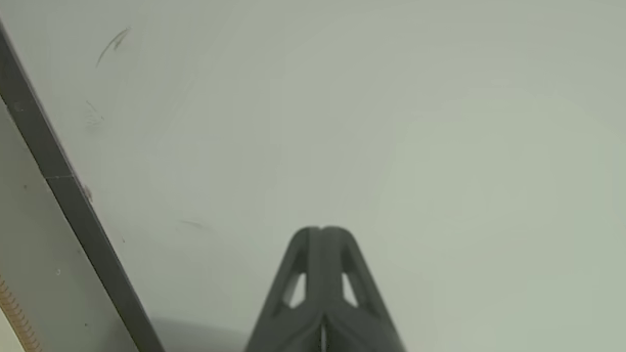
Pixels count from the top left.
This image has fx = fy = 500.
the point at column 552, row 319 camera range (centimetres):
73
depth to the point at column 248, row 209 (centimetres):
68
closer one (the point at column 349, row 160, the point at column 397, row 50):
point at column 397, row 50
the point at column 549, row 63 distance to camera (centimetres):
52
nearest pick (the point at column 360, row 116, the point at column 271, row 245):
point at column 360, row 116
